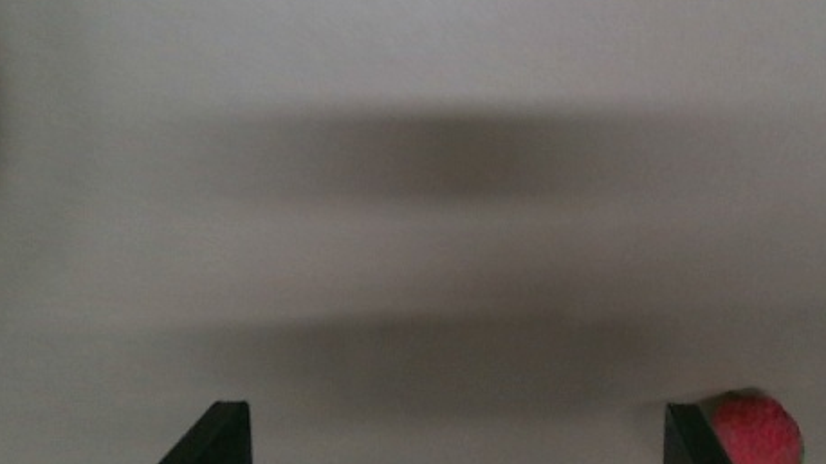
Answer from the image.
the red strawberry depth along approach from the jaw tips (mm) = 71
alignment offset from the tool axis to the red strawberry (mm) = 98 right, 41 down
